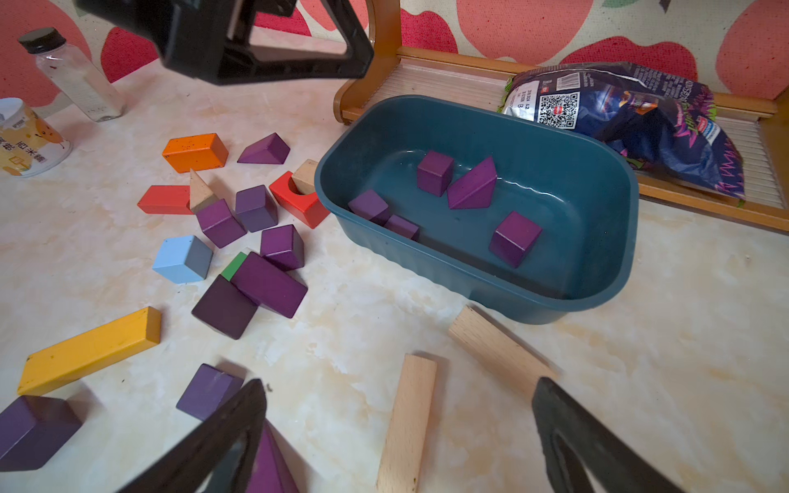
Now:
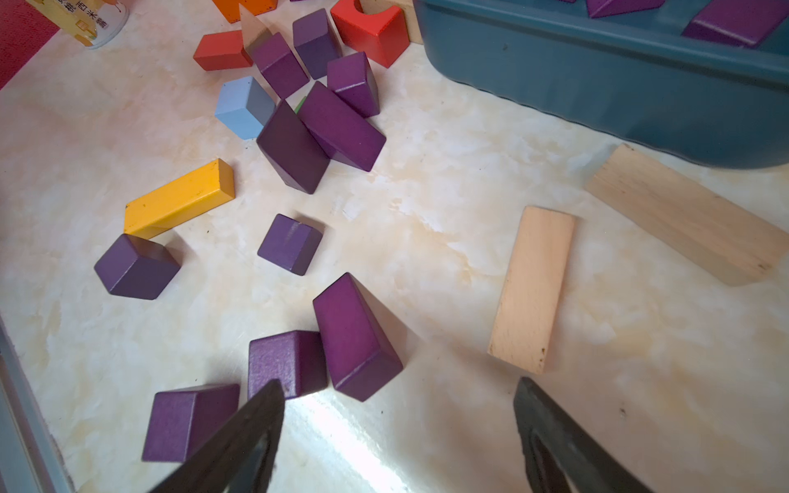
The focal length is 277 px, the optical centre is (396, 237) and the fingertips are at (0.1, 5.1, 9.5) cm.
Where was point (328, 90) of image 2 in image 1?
[259, 258]
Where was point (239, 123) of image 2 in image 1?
[175, 274]
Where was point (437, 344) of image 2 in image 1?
[338, 483]
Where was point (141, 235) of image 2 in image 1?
[40, 391]
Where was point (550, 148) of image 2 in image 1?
[426, 302]
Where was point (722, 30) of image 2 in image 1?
[509, 240]
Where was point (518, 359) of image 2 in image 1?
[396, 490]
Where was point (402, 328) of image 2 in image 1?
[309, 471]
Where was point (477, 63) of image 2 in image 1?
[372, 243]
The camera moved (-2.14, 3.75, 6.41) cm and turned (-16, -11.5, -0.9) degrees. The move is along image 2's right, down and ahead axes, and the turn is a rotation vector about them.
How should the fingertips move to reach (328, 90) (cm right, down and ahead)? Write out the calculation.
Same point in image 1: (259, 258)
Lens distortion: small, but non-square pixels can throw off triangulation
Estimated depth ~ 18.2 cm
Right of the camera ~ -4.5 cm
Down from the camera ~ -9.0 cm
Offset = (right, down, depth) - fingertips = (-4.5, -9.0, 18.2) - (0.1, 5.1, 9.5) = (-4.6, -14.1, 8.7) cm
Between the fingers? no
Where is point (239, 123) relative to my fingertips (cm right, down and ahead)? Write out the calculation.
Same point in image 1: (175, 274)
Lens distortion: small, but non-square pixels can throw off triangulation
Estimated depth ~ 22.1 cm
Right of the camera ~ -12.5 cm
Down from the camera ~ -8.5 cm
Offset = (right, down, depth) - fingertips = (-12.5, -8.5, 22.1) - (0.1, 5.1, 9.5) = (-12.6, -13.6, 12.6) cm
Between the fingers? no
